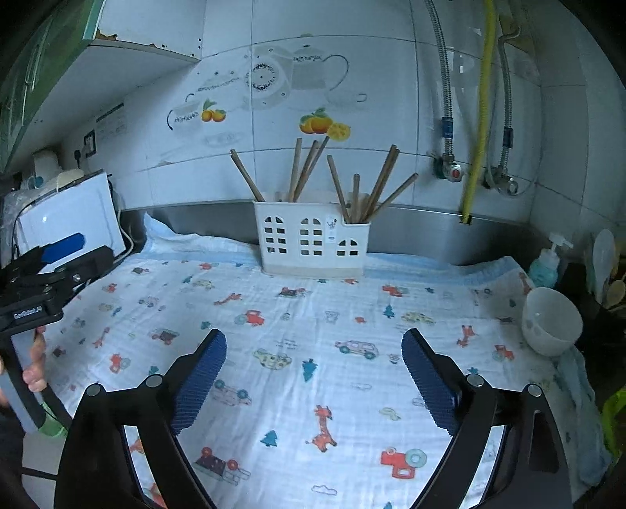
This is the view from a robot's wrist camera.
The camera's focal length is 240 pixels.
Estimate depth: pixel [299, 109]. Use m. 0.394 meters
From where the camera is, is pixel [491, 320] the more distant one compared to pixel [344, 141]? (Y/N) N
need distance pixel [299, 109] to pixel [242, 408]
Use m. 0.493 meters
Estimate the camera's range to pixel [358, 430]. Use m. 0.198 meters
